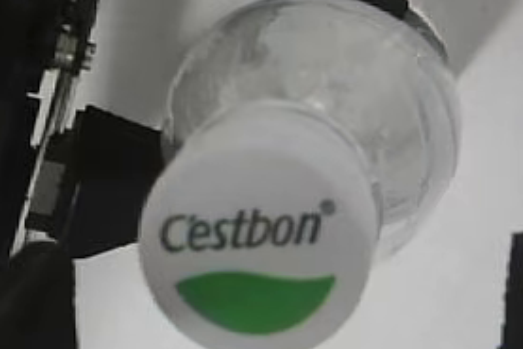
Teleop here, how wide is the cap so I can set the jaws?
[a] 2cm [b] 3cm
[b]
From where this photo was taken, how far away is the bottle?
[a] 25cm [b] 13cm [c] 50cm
[b]
